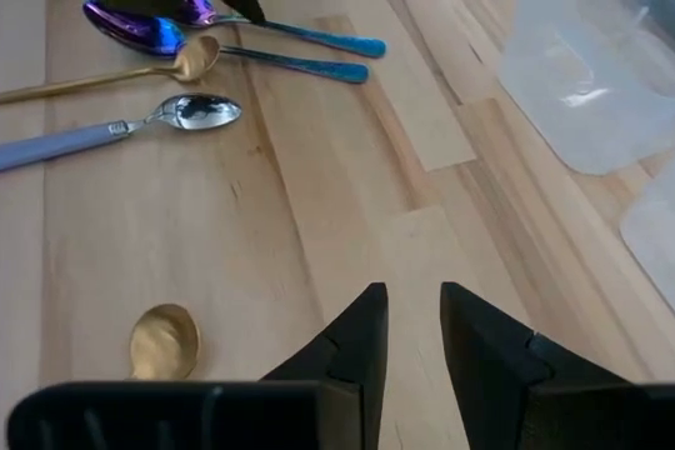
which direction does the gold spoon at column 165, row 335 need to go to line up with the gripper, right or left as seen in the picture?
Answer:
right
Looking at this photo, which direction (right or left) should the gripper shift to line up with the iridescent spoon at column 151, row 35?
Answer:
left
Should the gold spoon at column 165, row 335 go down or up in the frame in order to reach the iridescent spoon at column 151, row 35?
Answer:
up
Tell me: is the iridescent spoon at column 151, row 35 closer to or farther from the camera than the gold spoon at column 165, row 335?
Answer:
farther
